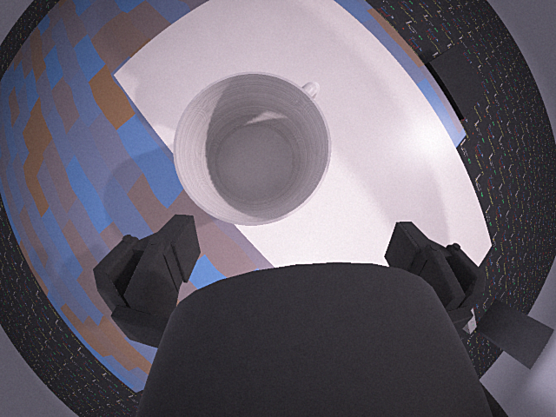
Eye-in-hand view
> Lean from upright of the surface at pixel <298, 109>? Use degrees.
3
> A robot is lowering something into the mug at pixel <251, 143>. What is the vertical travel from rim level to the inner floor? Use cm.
10
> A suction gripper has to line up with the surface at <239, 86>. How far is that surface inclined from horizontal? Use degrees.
88
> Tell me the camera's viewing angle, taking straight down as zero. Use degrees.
7
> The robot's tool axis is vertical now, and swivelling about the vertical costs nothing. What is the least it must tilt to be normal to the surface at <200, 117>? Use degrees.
87
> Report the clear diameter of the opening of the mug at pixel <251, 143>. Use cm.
9
